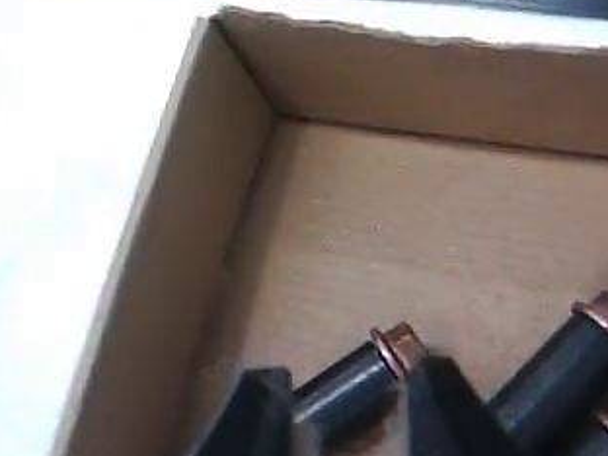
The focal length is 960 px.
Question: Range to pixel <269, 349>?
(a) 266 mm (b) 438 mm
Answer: (a) 266 mm

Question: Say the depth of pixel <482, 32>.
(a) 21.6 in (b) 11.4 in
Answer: (b) 11.4 in

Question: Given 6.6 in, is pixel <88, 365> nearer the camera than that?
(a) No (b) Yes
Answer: (a) No

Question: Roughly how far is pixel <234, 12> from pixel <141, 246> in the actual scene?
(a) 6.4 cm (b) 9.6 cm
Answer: (a) 6.4 cm

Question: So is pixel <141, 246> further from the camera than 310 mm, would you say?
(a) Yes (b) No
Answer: (b) No

